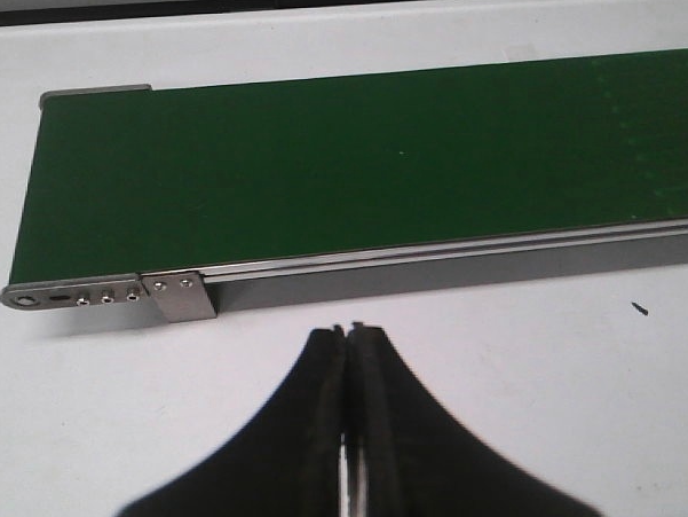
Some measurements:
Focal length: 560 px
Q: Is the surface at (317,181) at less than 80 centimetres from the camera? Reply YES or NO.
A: YES
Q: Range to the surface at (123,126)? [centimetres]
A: Approximately 39.2 centimetres
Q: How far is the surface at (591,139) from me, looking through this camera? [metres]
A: Approximately 0.391 metres
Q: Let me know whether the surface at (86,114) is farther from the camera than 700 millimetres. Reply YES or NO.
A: NO
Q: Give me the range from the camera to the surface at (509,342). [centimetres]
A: Approximately 39.5 centimetres
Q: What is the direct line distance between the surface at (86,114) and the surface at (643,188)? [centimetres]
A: Approximately 38.4 centimetres
